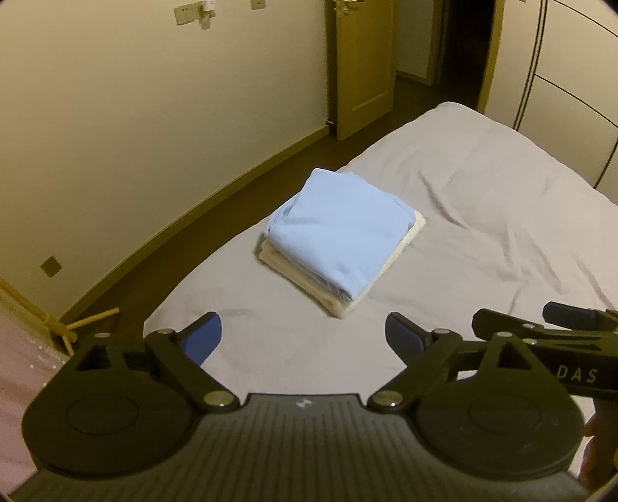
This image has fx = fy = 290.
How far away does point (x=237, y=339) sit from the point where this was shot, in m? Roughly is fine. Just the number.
0.47
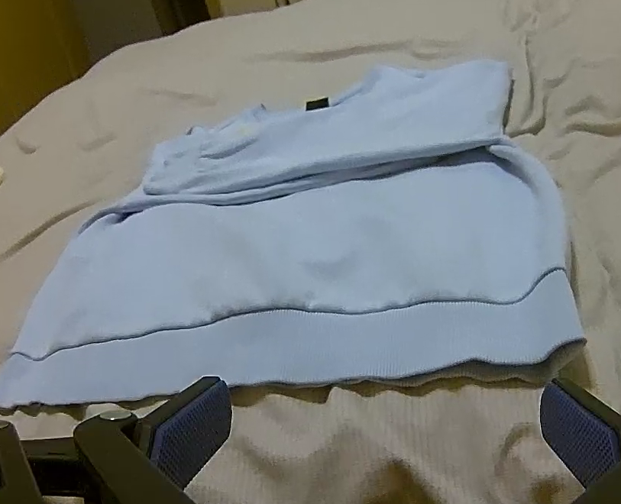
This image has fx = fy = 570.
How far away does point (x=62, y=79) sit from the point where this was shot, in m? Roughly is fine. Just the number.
2.28
